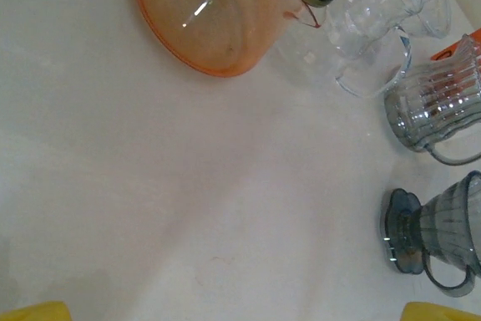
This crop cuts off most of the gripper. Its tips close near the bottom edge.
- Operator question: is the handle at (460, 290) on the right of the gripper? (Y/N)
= Y
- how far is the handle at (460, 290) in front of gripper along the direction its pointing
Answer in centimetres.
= 14.9
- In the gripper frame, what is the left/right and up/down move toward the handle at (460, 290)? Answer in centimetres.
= 19.6 right / 12.2 down
